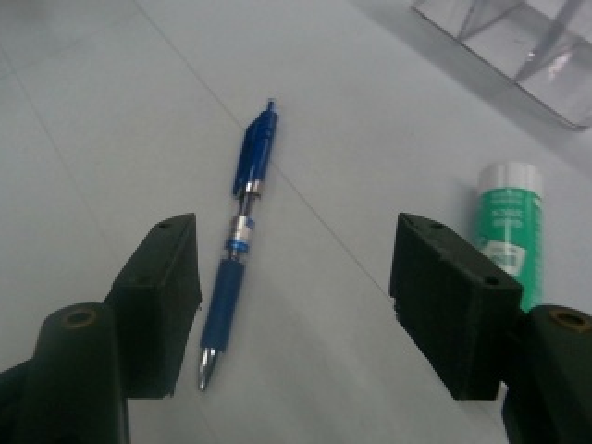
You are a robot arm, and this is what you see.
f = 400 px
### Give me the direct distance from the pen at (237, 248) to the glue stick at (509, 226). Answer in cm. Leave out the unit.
11.3

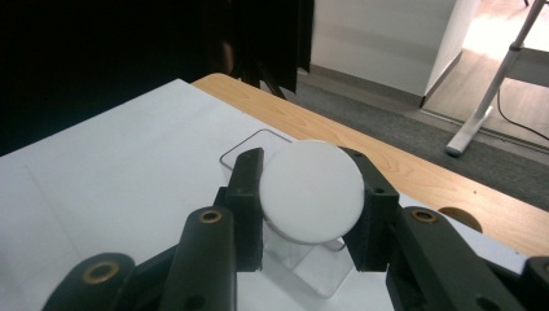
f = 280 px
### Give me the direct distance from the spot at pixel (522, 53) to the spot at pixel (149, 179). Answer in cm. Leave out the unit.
154.9

